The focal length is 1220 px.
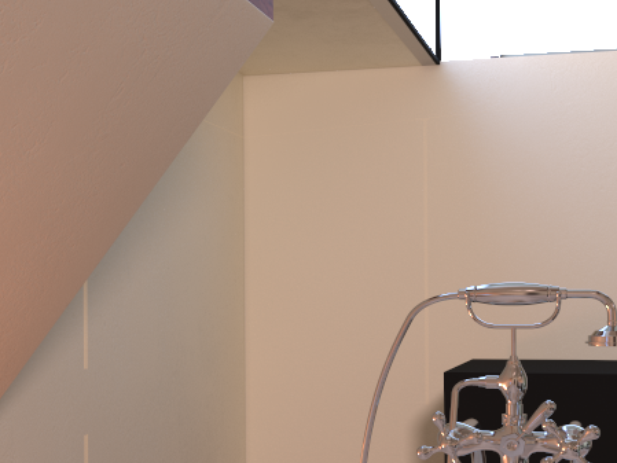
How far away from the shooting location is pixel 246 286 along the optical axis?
16.3ft

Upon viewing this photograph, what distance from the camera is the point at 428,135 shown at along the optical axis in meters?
4.84

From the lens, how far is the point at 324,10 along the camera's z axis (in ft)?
12.9

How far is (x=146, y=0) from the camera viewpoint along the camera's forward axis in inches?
77.2

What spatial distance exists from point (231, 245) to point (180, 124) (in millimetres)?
2420

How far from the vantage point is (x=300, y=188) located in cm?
495

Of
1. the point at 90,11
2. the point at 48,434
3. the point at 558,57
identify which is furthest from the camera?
the point at 558,57

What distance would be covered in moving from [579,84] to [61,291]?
282 cm

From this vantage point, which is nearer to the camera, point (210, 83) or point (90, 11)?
point (90, 11)

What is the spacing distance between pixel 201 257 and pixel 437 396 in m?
1.10

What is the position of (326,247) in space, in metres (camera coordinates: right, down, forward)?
(0.07, 0.07, 4.91)

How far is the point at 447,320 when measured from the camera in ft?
15.7

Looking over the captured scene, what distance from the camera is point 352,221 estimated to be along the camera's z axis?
4.89 metres

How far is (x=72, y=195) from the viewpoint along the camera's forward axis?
2.20m

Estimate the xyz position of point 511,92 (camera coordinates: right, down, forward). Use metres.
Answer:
(0.78, -0.53, 4.78)

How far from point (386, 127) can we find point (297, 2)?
1160 mm

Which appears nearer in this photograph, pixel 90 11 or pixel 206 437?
pixel 90 11

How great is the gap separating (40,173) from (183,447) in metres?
2.35

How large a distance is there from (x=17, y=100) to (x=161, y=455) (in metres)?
2.39

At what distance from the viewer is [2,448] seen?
295 centimetres

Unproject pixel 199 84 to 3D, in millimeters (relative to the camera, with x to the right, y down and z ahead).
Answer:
(-210, -283, 2361)

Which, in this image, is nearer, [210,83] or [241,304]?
[210,83]

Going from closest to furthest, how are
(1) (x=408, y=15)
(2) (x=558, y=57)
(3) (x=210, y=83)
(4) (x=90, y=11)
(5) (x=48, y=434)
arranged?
1. (4) (x=90, y=11)
2. (3) (x=210, y=83)
3. (5) (x=48, y=434)
4. (1) (x=408, y=15)
5. (2) (x=558, y=57)
